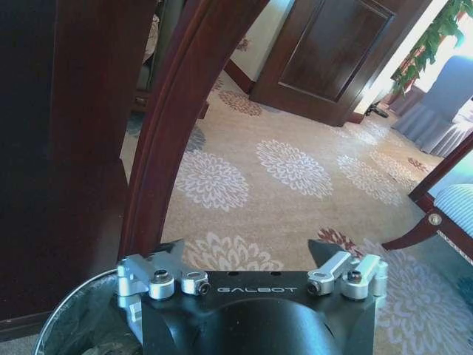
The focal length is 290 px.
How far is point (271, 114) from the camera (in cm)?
188.2
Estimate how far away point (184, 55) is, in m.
0.326
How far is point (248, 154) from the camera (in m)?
1.364
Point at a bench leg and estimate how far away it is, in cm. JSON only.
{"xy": [427, 227], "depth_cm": 107.2}
